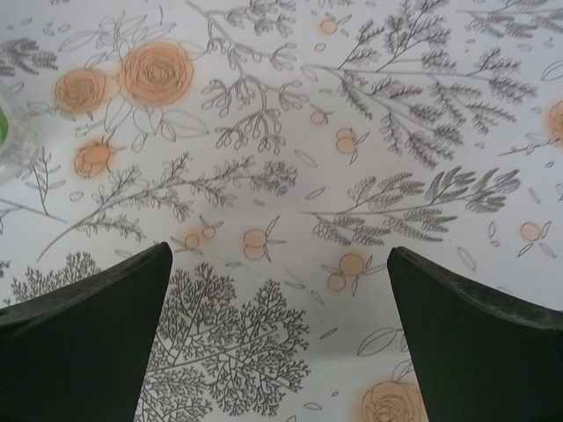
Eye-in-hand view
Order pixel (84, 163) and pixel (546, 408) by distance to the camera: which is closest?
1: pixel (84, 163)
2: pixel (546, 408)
2
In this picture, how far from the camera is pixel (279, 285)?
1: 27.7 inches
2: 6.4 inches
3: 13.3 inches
2
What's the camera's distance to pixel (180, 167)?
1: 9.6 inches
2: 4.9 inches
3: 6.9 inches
3
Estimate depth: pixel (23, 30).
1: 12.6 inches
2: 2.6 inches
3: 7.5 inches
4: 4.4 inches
3
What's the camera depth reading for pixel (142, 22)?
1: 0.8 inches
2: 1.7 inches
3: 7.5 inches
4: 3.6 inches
3
